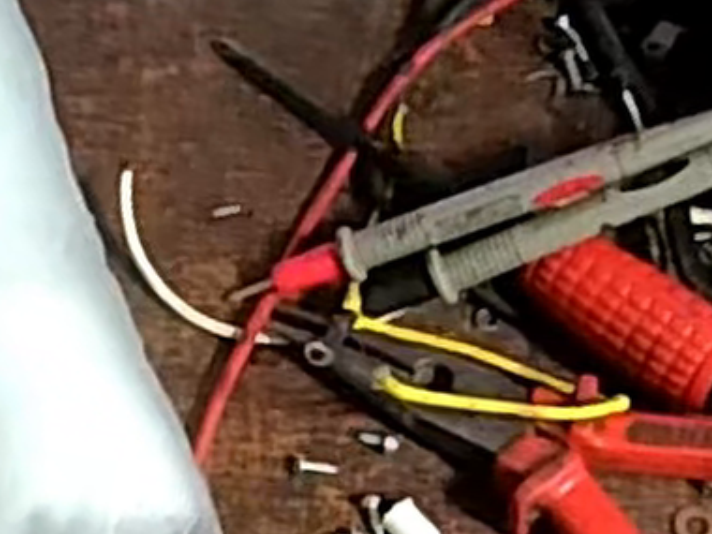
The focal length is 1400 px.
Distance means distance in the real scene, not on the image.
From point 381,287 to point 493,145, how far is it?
0.211ft

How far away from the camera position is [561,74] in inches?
15.17

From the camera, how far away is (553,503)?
0.292 meters

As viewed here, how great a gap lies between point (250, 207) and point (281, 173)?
0.014 m

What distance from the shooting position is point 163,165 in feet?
1.201

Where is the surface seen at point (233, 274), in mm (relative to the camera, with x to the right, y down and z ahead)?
(-30, 2, 346)

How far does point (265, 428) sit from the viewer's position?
1.054ft

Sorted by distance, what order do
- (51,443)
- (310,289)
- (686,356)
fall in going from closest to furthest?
(51,443)
(686,356)
(310,289)

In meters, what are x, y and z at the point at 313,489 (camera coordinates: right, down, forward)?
(-0.009, 0.050, 0.312)

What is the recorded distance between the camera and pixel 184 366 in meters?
0.331

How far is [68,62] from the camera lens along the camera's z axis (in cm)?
38.7

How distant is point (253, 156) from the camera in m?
0.369

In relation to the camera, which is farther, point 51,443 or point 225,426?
point 225,426

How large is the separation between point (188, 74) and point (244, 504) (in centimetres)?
13.3

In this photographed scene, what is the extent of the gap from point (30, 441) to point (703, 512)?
0.516 feet

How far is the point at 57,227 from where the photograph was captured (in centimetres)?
24.4

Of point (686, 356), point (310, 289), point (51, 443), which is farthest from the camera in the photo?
point (310, 289)

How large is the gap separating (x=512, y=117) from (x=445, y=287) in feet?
0.244

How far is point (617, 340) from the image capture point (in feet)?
1.024

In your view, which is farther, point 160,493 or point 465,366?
point 465,366

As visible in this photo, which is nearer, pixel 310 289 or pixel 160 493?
pixel 160 493

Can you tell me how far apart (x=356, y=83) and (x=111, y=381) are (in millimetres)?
169

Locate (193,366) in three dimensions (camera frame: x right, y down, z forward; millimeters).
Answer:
(-38, 24, 331)
